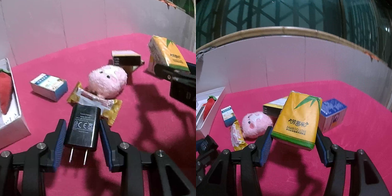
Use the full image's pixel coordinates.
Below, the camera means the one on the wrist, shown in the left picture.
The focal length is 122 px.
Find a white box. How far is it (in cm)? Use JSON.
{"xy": [18, 126], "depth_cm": 13.8}
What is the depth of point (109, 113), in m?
0.163
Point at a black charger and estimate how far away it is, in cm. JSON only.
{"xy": [83, 127], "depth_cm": 10.1}
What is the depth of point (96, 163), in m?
0.121
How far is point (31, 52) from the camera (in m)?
0.369
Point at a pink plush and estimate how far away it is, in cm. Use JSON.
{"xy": [107, 81], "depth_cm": 18.5}
